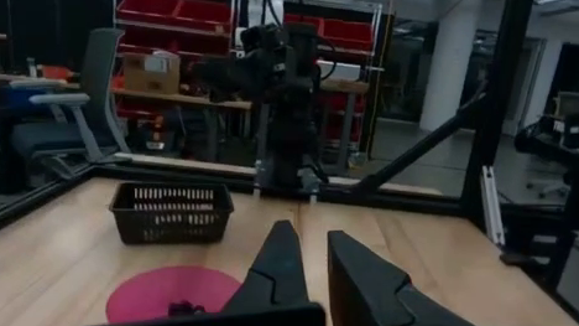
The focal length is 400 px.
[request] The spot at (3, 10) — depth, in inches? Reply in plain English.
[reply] In this image, the depth of the spot at (3, 10) is roughly 144.1 in.
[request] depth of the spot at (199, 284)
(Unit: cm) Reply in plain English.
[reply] The z-distance from the camera to the spot at (199, 284) is 40.0 cm.
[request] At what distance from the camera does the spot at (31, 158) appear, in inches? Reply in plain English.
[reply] From the viewpoint of this photo, the spot at (31, 158) is 80.9 in away.
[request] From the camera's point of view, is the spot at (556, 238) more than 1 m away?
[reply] no
